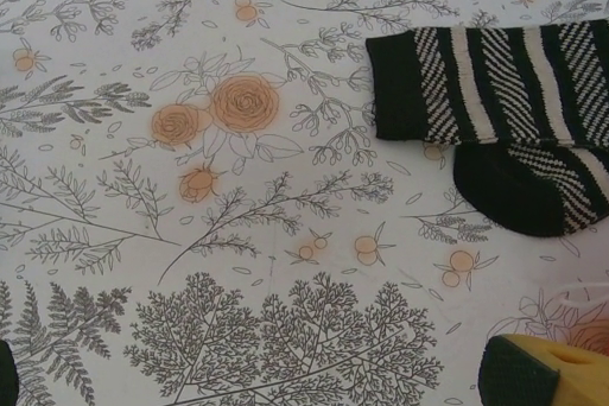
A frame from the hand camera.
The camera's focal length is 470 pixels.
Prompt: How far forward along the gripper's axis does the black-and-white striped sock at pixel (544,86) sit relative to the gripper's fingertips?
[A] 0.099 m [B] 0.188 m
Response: B

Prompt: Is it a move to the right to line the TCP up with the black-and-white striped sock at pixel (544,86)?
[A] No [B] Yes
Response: B

